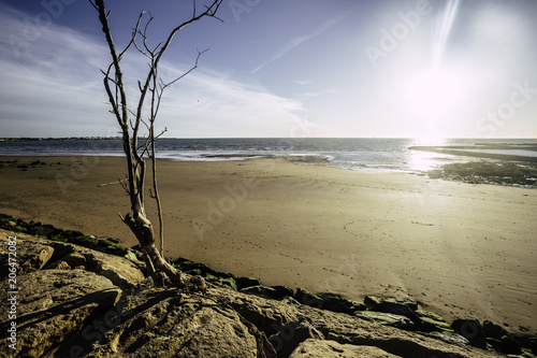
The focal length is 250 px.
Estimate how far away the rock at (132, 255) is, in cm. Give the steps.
Opposite edges: (126, 251), (139, 261)
Physical size ≈ 36.1 cm
Apparent size = √((139 - 126)² + (261 - 251)²) = 16 px
Depth = focal length · physical size / apparent size = 250 · 36.1 / 16 = 564.1 cm
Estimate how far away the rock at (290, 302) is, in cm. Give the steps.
Opposite edges: (281, 298), (301, 305)
Physical size ≈ 35.8 cm
Apparent size = √((301 - 281)² + (305 - 298)²) = 21 px
Depth = focal length · physical size / apparent size = 250 · 35.8 / 21 = 426.2 cm
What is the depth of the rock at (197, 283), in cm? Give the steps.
Opposite edges: (198, 275), (198, 292)
Physical size ≈ 20.4 cm
Apparent size = 292 - 275 = 17 px
Depth = focal length · physical size / apparent size = 250 · 20.4 / 17 = 300.0 cm
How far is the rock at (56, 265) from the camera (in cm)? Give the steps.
Opposite edges: (44, 267), (71, 268)
Physical size ≈ 36.2 cm
Apparent size = √((71 - 44)² + (268 - 267)²) = 27 px
Depth = focal length · physical size / apparent size = 250 · 36.2 / 27 = 335.2 cm
